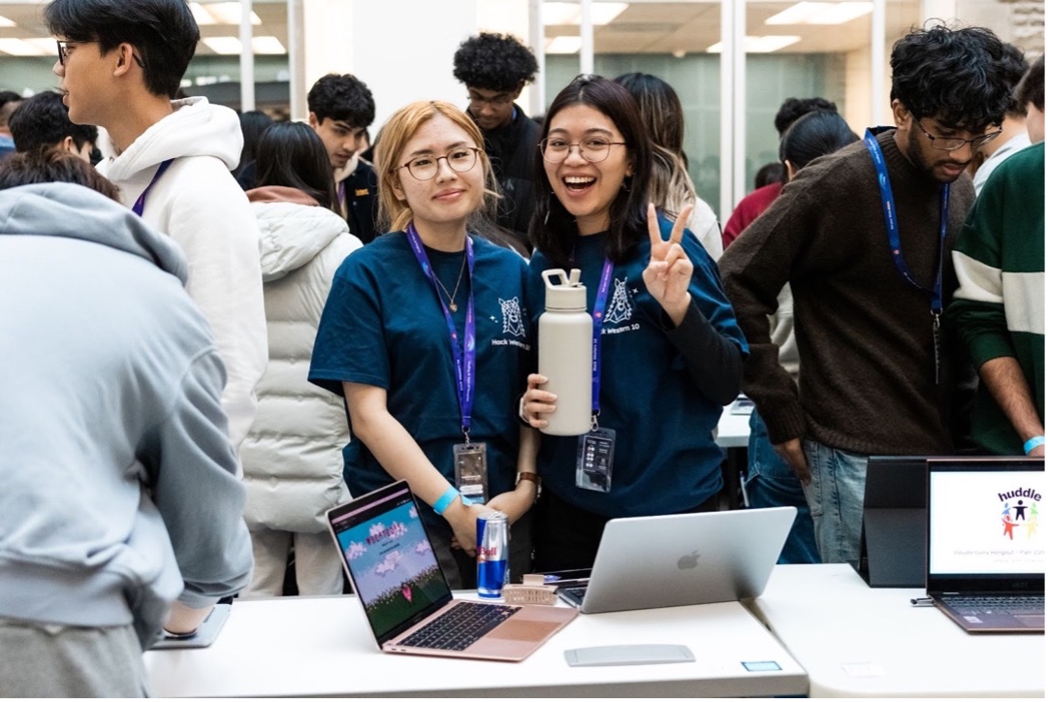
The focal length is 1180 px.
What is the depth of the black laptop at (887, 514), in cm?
220.7
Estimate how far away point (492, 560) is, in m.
2.13
